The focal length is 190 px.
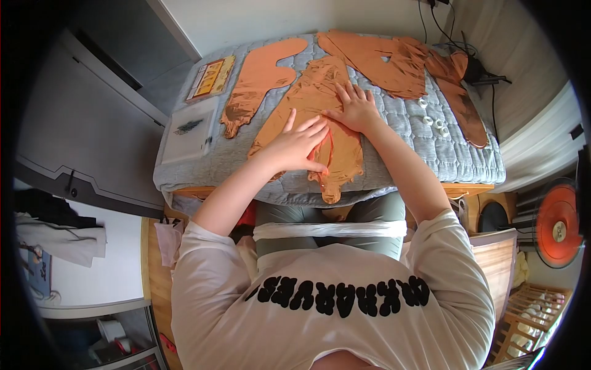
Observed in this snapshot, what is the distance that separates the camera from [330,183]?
408 mm

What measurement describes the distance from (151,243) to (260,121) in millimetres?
1565

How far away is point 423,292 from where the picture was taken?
211 mm

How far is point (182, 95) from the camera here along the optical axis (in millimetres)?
554

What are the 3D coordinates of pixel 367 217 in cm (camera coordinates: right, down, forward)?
(22.1, 8.5, 61.0)

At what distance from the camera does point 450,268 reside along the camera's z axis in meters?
0.206

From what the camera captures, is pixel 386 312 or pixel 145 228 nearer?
pixel 386 312

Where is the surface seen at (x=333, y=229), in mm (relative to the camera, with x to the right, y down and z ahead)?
(103, 123, 619)

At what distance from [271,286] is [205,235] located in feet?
0.530

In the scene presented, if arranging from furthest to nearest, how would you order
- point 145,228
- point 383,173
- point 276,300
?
point 145,228 → point 383,173 → point 276,300

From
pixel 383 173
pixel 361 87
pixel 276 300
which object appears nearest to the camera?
pixel 276 300

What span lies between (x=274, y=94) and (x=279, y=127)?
11.8cm

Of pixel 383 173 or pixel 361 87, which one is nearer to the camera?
pixel 383 173

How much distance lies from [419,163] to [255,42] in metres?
0.750

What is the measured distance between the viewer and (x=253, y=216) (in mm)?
671

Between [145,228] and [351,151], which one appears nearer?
[351,151]

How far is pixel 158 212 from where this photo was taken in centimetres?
124.7

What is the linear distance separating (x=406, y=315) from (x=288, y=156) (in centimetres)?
34.6

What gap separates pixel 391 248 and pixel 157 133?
1.815 m

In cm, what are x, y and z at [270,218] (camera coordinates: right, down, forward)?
(-11.7, 9.4, 67.2)

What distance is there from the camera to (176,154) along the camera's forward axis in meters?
0.474

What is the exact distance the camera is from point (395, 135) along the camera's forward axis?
1.139 ft

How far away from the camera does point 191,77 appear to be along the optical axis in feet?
1.860
